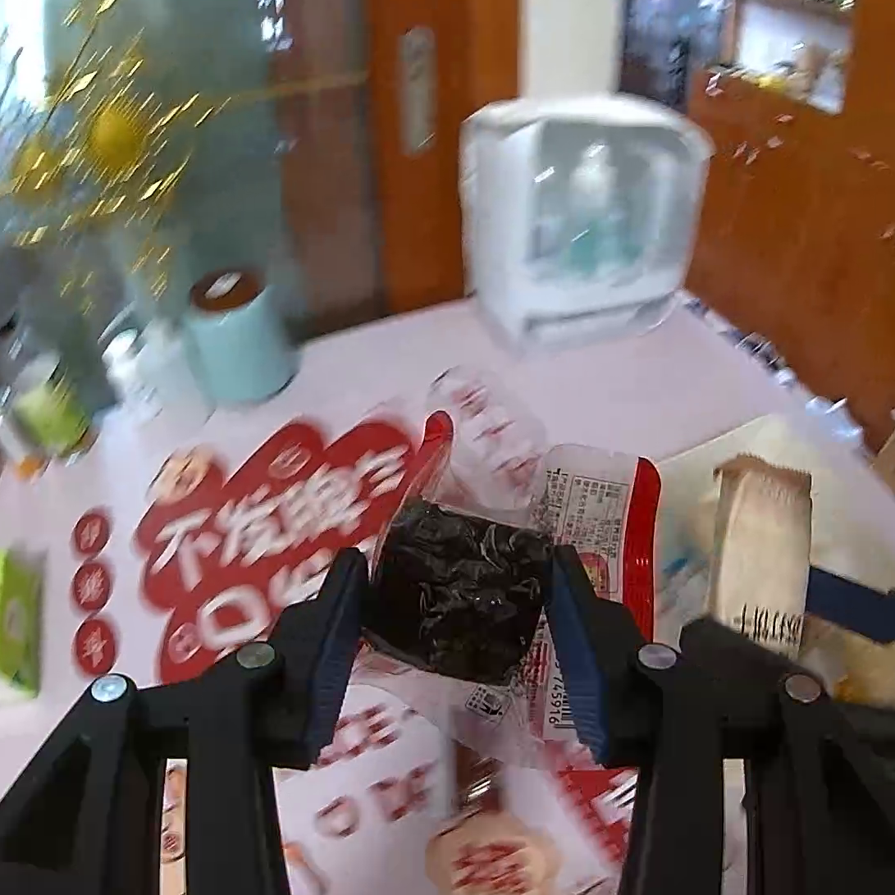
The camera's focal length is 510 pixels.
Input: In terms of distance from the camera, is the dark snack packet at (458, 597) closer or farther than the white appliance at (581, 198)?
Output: closer
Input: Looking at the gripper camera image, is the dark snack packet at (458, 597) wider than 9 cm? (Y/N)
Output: N
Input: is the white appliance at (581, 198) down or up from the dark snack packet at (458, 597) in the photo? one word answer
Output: up
